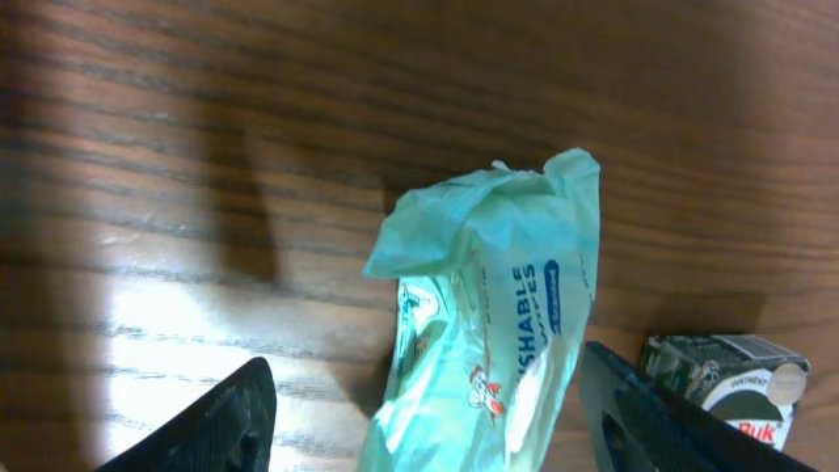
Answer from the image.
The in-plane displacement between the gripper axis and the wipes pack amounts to 1.7 cm right and 2.9 cm up.
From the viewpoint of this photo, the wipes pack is 9.6 cm away.
